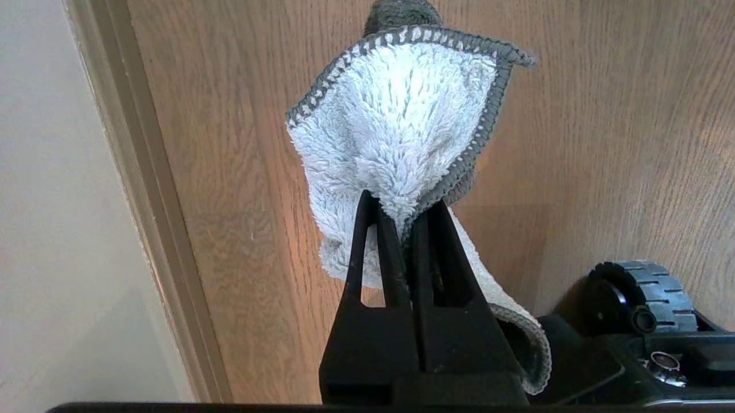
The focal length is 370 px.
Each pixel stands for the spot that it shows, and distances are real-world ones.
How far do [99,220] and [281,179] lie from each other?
0.664 feet

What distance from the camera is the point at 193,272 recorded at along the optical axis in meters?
0.528

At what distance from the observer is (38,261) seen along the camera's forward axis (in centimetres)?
30.6

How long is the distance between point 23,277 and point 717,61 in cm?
73.0

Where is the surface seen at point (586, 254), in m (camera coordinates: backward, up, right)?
(-0.543, -0.062, 0.318)

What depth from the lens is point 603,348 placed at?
0.388 m

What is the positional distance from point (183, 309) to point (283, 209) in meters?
0.192

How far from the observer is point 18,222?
290 millimetres

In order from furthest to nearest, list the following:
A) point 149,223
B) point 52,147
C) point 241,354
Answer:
point 241,354, point 149,223, point 52,147

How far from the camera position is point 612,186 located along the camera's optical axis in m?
0.498

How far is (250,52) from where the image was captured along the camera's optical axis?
1.393ft

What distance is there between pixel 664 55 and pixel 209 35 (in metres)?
0.522

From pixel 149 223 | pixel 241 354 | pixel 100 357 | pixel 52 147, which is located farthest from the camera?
pixel 241 354

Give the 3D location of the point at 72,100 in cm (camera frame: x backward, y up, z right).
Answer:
(-33.8, 10.3, -27.1)

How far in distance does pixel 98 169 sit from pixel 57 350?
0.170 m

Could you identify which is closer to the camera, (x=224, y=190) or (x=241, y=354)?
(x=224, y=190)

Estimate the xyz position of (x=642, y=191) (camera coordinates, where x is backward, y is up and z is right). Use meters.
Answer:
(-0.500, 0.029, 0.369)

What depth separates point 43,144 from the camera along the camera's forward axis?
0.311m

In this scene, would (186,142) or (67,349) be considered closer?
(67,349)

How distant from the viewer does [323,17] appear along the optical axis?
41.2 centimetres

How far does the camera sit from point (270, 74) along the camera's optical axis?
0.436m

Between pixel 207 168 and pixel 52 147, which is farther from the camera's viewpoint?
pixel 207 168

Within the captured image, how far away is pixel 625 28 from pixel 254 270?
558mm
